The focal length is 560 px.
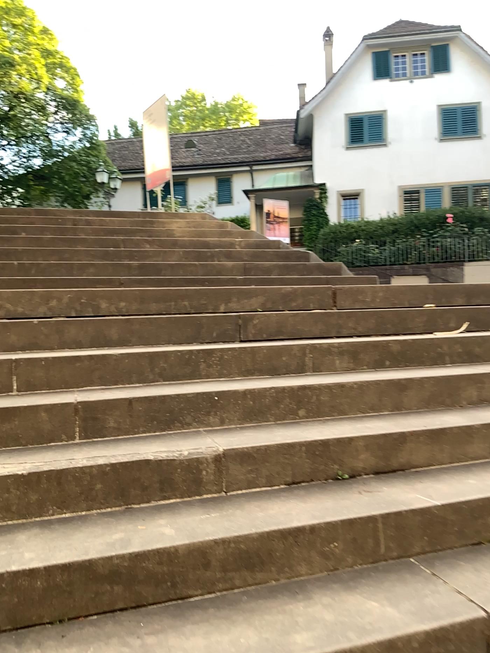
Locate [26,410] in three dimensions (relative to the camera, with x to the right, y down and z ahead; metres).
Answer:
(-0.83, 0.32, 2.14)

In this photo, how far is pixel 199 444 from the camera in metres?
1.94

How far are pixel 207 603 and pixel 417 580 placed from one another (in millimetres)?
555

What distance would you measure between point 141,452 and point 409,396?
1.14 m

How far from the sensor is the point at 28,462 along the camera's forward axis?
5.75 ft

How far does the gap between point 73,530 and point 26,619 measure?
245mm

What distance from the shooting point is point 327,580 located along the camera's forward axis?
153 centimetres

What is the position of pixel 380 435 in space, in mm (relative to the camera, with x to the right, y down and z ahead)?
(487, 394, 2030)

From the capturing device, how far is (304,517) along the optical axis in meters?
1.60

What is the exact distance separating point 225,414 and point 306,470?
437mm

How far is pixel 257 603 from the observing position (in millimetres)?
1427

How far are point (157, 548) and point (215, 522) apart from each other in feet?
0.60

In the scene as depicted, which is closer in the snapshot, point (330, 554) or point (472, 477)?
point (330, 554)

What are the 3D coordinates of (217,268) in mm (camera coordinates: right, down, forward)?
(-227, -485, 4683)

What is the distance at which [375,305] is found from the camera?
3307mm

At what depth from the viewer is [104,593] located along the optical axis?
1450 millimetres

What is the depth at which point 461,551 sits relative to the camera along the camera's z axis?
5.58 ft

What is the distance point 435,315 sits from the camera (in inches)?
128

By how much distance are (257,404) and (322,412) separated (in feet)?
0.87
